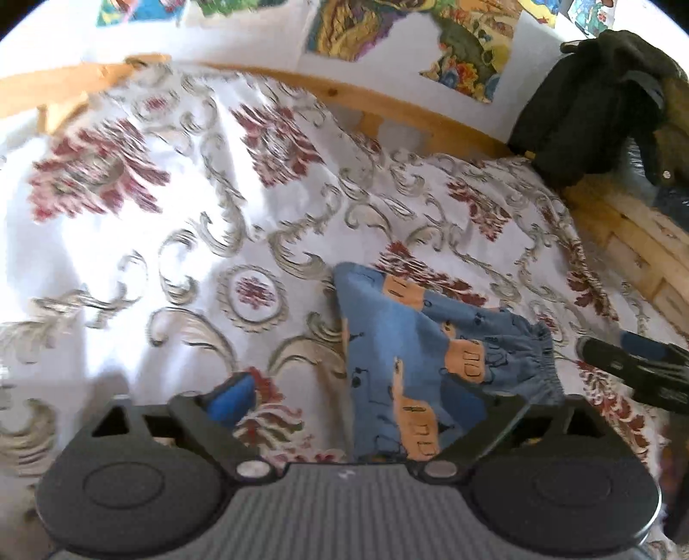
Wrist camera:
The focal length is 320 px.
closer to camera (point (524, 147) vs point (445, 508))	point (445, 508)
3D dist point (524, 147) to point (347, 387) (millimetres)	740
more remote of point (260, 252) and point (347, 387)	point (260, 252)
